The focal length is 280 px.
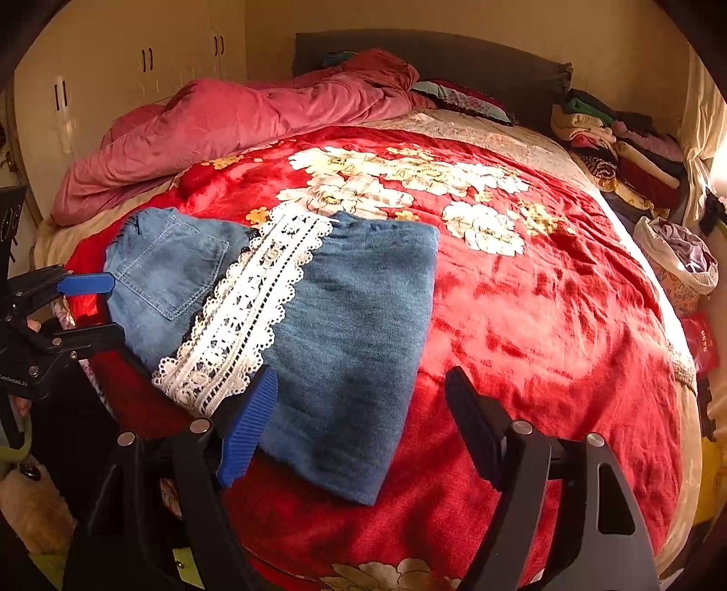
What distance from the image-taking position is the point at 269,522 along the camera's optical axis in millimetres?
124

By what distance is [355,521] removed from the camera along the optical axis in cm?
12.3

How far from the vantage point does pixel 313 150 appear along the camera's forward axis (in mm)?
441

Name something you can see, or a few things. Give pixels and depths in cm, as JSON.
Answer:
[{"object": "folded leg", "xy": [355, 328], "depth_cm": 19.4}, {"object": "pink duvet", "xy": [236, 123], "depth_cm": 48.1}]

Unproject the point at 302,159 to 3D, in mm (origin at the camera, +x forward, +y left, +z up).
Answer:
(412, 96, 230)

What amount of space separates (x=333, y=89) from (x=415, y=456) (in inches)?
37.90

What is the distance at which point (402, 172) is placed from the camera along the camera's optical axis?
0.402m

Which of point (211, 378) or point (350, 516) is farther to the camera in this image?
point (211, 378)

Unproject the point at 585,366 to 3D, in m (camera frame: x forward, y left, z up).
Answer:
(0.182, -0.198, -0.058)

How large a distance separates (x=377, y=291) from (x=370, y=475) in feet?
0.410

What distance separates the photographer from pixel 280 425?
5.97 inches

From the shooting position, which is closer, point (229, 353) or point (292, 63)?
point (229, 353)

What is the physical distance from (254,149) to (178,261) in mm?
432

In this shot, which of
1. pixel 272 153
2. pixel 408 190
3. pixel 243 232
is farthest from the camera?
pixel 272 153

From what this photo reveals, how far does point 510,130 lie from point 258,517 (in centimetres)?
156.0

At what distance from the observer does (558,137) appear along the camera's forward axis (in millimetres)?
1167

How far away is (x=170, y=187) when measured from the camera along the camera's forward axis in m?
0.405

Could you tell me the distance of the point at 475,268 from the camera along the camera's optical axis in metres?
0.260
